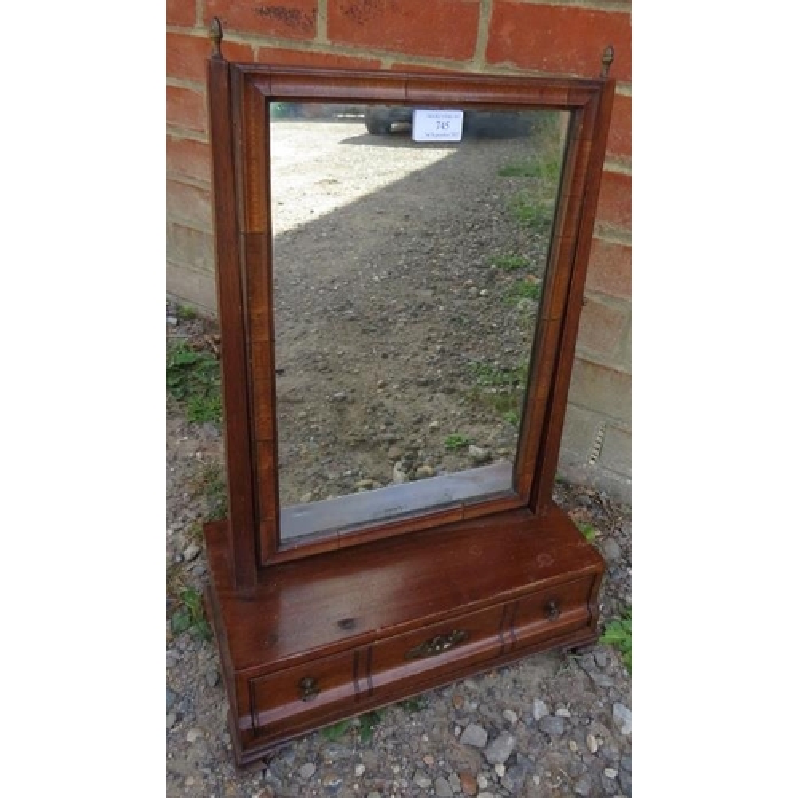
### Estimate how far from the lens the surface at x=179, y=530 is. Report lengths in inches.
44.7 inches.

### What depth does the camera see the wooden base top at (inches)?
36.5 inches.

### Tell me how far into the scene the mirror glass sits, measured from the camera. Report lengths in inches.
36.0 inches.

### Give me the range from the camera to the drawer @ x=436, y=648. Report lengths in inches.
37.3 inches.

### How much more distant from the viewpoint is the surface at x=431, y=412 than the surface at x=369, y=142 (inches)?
5.6 inches.

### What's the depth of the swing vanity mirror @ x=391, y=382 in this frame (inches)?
37.1 inches.

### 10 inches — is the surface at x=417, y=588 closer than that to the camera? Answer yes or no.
No.

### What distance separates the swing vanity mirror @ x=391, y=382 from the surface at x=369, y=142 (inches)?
9.1 inches.

